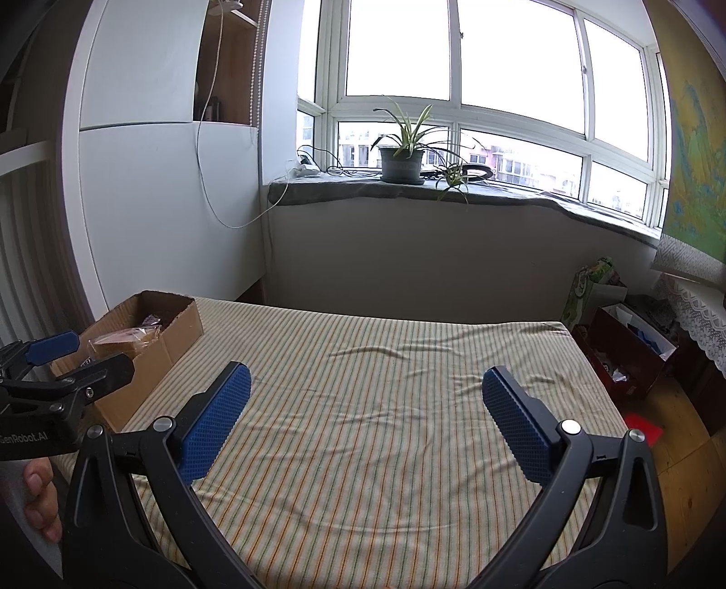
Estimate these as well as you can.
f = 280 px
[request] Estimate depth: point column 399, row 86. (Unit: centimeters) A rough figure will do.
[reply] Approximately 127 centimeters.
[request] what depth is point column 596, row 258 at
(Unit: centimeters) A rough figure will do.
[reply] The camera is 73 centimeters from point column 596, row 258.
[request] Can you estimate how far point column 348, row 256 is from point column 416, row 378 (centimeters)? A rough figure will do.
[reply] Best guess: 58 centimeters.
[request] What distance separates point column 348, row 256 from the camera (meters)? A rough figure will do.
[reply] 0.88 meters, roughly.
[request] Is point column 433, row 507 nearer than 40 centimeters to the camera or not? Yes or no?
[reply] Yes.
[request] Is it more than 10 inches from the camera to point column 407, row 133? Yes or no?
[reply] Yes.
